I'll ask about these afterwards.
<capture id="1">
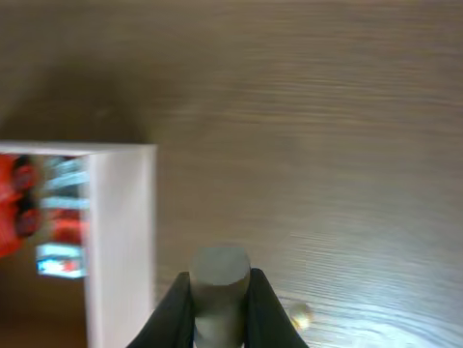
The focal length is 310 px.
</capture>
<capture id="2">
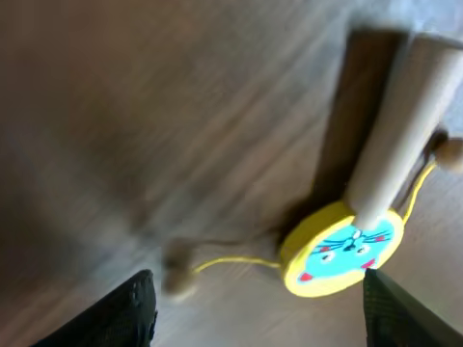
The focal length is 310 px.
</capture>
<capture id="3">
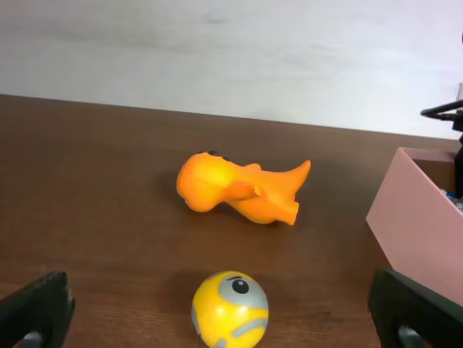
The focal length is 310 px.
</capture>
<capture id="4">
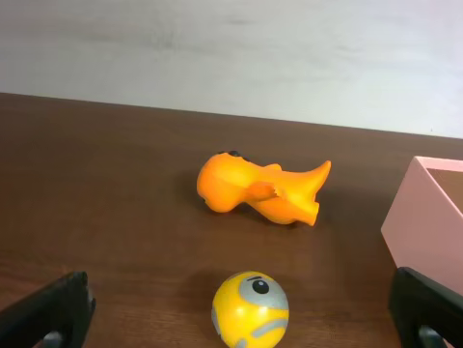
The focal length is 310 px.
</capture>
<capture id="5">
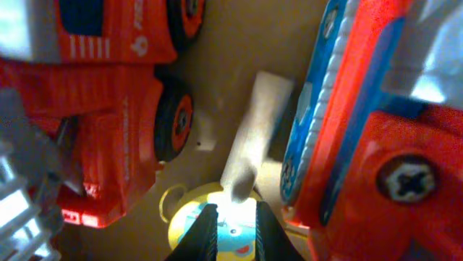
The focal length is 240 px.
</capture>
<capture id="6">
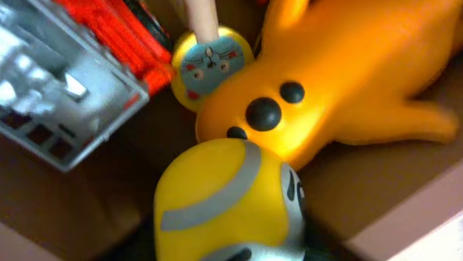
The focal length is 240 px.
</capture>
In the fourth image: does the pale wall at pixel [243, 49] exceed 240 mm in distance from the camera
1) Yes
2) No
1

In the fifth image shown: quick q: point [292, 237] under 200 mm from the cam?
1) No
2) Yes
2

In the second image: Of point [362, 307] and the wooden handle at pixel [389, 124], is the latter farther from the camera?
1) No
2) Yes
1

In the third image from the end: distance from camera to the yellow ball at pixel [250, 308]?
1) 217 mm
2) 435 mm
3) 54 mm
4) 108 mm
1

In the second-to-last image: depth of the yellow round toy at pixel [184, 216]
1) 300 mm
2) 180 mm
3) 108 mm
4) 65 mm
3

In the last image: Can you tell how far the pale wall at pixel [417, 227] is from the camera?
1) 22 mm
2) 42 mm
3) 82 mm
3

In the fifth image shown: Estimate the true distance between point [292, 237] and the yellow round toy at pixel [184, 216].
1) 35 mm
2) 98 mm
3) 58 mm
3

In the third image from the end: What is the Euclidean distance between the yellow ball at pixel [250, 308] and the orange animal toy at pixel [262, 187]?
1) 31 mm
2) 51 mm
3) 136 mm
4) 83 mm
3

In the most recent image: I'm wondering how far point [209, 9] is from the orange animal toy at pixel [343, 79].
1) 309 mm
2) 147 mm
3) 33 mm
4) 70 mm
4

